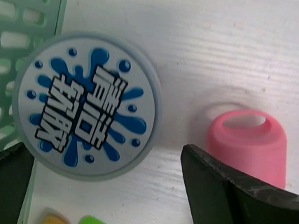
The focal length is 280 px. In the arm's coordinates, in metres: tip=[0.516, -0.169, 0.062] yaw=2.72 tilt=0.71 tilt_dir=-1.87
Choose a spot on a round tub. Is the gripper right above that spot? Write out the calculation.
Round tub: pixel (86, 106)
Spot straight below the gripper: (106, 149)
Gap right in the picture ≈ -0.004 m
Gap up in the picture ≈ 0.028 m
Picture right, in the arm's axes = (cos(yaw), sin(yaw)) = (cos(2.72), sin(2.72)) = (-0.912, 0.409)
Picture up, in the arm's axes = (-sin(yaw), cos(yaw)) = (-0.409, -0.912)
Move = gap right × picture right + gap up × picture up = -0.004 × (-0.912, 0.409) + 0.028 × (-0.409, -0.912) = (-0.008, -0.027) m
New position = tip + move = (0.516, -0.169) + (-0.008, -0.027) = (0.508, -0.196) m
Length of the move = √((-0.008)² + (-0.027)²) = 0.028 m
Lined up (within 0.02 m)? 0.028 ≥ 0.02, so no
